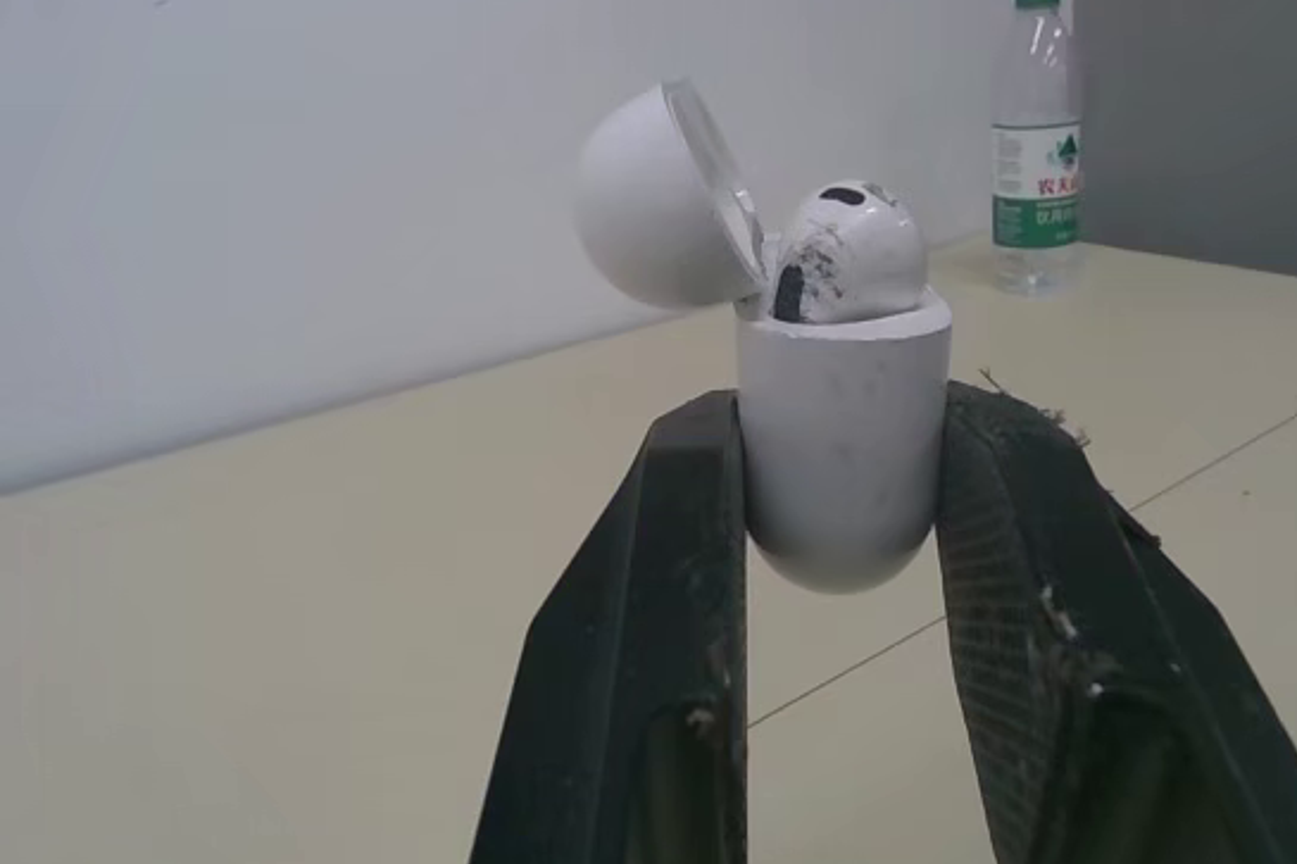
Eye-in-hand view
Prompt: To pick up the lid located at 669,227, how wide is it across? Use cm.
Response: 1.6

